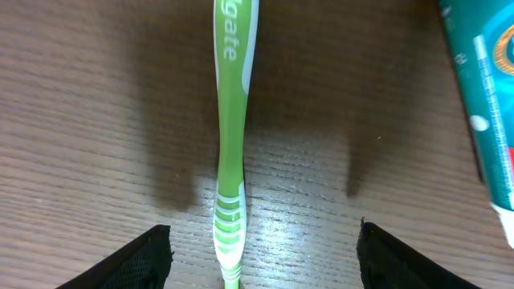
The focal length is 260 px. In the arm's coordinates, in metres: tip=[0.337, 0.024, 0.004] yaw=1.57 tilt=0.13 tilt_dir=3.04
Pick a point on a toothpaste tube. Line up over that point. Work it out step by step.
Toothpaste tube: at (477, 19)
Going straight down, the gripper lands at: (256, 211)
Gap right in the picture ≈ 0.062 m
Gap up in the picture ≈ 0.073 m
Picture right, in the arm's axes = (cos(yaw), sin(yaw)) = (cos(1.57), sin(1.57)) = (0.001, 1.000)
Picture up, in the arm's axes = (-sin(yaw), cos(yaw)) = (-1.000, 0.001)
Move = gap right · picture right + gap up · picture up = 0.062 · (0.001, 1.000) + 0.073 · (-1.000, 0.001) = (-0.073, 0.062) m
Target = tip + move = (0.337, 0.024) + (-0.073, 0.062) = (0.264, 0.086) m
Length of the move = √((-0.073)² + 0.062²) = 0.096 m
Lined up to begin with (within 0.02 m)? 0.096 ≥ 0.02, so no
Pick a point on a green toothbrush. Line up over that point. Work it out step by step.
Green toothbrush: at (233, 220)
Going straight down, the gripper lands at: (256, 211)
Gap right in the picture ≈ -0.009 m
Gap up in the picture ≈ 0.000 m
Picture right, in the arm's axes = (cos(yaw), sin(yaw)) = (cos(1.57), sin(1.57)) = (0.001, 1.000)
Picture up, in the arm's axes = (-sin(yaw), cos(yaw)) = (-1.000, 0.001)
Move = gap right · picture right + gap up · picture up = -0.009 · (0.001, 1.000) + 0.000 · (-1.000, 0.001) = (0.000, -0.009) m
Target = tip + move = (0.337, 0.024) + (0.000, -0.009) = (0.337, 0.015) m
Length of the move = √(0.000² + (-0.009)²) = 0.009 m
Lined up to begin with (within 0.02 m)? 0.009 < 0.02, so yes
